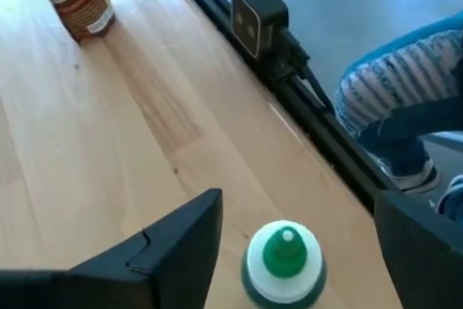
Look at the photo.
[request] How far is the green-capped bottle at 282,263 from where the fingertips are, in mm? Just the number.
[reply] 23
